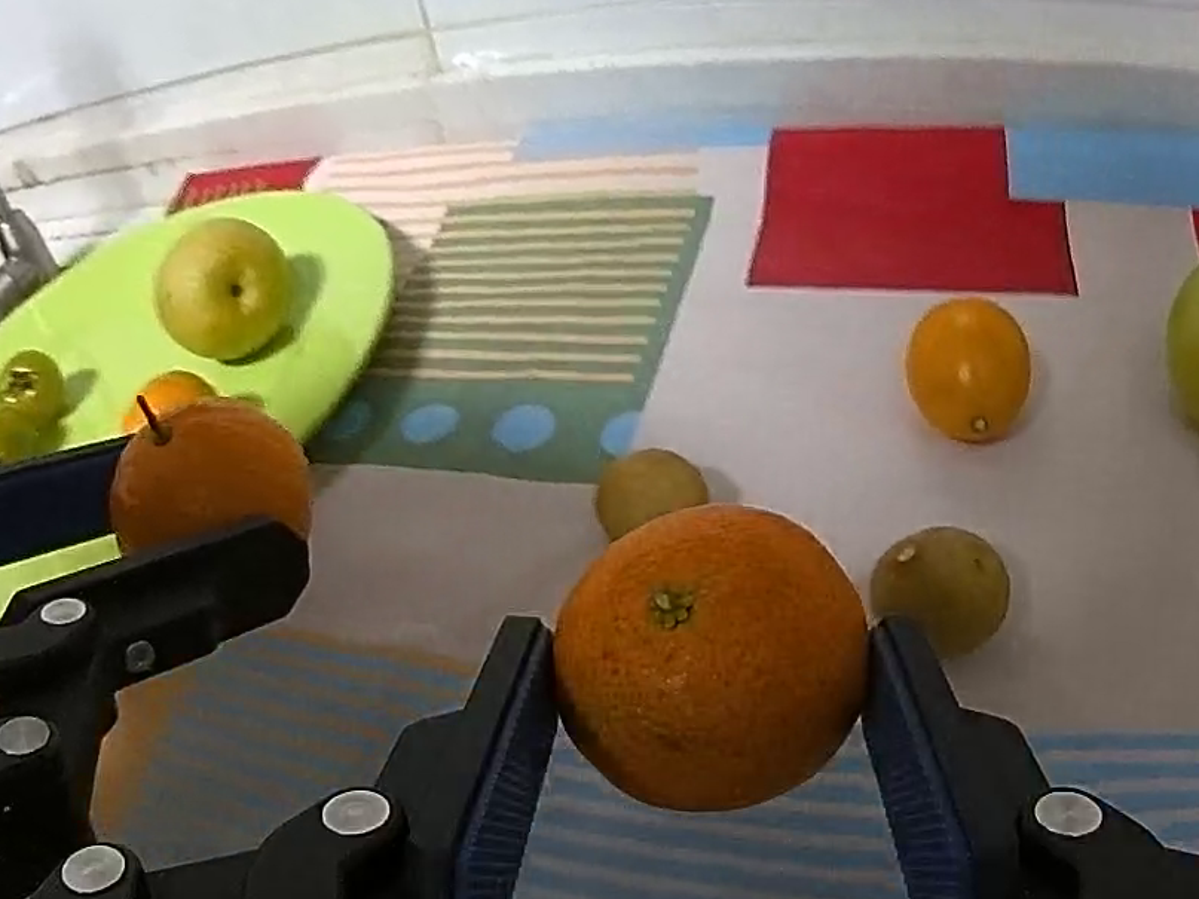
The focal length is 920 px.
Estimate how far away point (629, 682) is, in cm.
10.3
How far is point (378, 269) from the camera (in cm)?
29.3
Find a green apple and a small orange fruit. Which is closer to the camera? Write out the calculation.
Green apple: pixel (220, 291), depth ≈ 26.7 cm
Small orange fruit: pixel (715, 641), depth ≈ 10.3 cm
Comparison: 10.3 < 26.7
Answer: small orange fruit
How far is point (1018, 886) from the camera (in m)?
0.070
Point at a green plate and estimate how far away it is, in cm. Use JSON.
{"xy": [97, 326], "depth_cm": 32.1}
